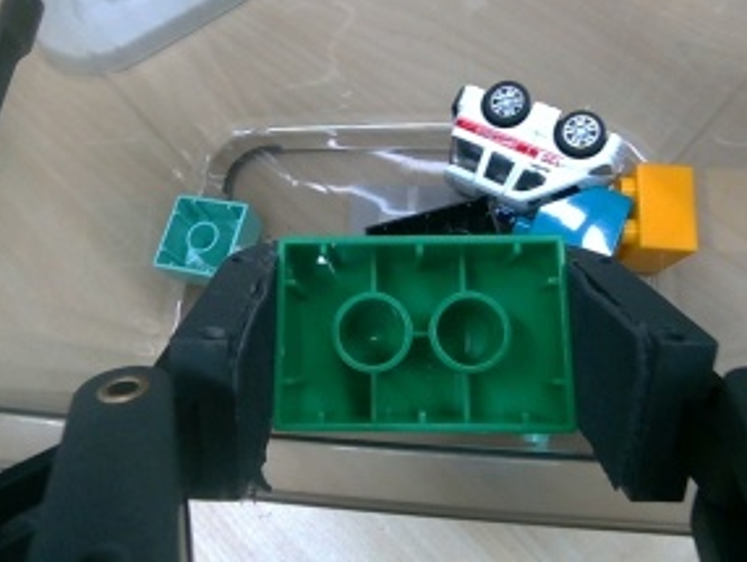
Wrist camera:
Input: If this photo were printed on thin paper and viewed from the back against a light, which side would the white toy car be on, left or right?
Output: left
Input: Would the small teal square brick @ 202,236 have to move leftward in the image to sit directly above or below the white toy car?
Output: no
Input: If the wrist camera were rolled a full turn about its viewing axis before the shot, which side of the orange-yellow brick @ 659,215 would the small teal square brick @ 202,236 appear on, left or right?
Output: left
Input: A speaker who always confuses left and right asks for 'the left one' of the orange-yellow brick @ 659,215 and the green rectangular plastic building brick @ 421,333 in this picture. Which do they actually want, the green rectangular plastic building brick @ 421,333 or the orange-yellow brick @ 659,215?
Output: the orange-yellow brick
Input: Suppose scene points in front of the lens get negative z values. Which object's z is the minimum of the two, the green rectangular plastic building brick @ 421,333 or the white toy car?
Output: the white toy car
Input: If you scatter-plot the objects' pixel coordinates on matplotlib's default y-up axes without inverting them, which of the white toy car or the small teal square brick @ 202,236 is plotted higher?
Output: the small teal square brick
